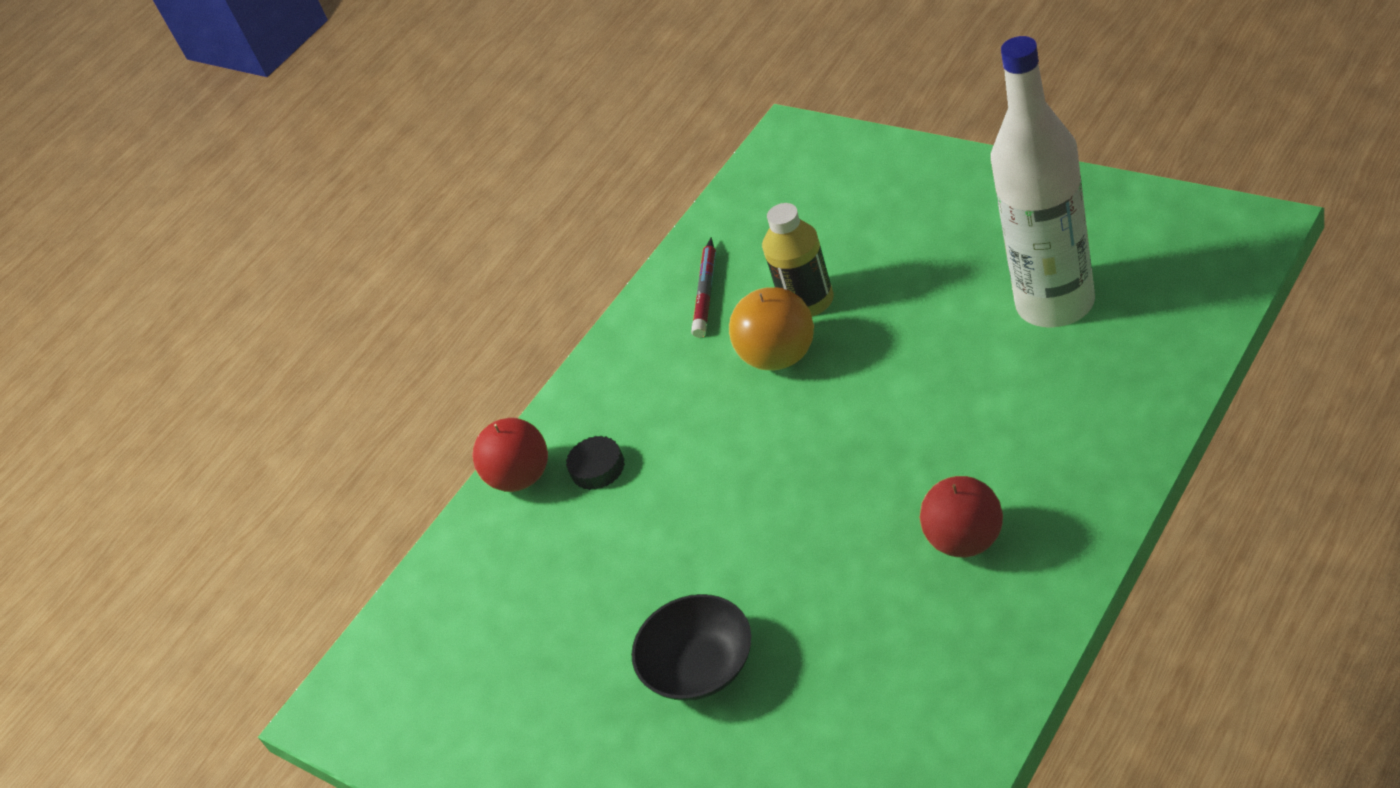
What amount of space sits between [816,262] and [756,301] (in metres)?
0.082

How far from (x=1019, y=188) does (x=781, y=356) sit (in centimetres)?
28.2

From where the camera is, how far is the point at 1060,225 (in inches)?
59.39

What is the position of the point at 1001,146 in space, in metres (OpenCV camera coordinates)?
(0.266, -0.218, 1.477)

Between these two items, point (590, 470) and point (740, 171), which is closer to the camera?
point (590, 470)

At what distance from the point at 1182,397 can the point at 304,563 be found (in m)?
1.685

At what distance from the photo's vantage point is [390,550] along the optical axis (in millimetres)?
2732

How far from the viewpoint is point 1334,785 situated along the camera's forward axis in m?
2.059

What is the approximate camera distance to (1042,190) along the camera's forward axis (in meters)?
1.477

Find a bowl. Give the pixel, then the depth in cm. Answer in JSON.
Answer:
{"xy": [691, 647], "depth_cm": 144.7}

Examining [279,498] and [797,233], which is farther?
[279,498]

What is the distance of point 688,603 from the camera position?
145.4 centimetres

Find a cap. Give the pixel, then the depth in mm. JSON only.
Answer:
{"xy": [595, 462], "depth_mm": 1608}

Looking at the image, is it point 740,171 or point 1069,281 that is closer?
point 1069,281

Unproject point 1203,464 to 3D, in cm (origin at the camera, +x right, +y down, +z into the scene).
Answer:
(73.2, 10.3, 243.6)

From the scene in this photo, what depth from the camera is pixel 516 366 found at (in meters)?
2.956

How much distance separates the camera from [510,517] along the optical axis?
1.611 metres

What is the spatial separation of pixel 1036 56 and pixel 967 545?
416 millimetres

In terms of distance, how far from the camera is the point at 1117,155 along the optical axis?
2931 mm
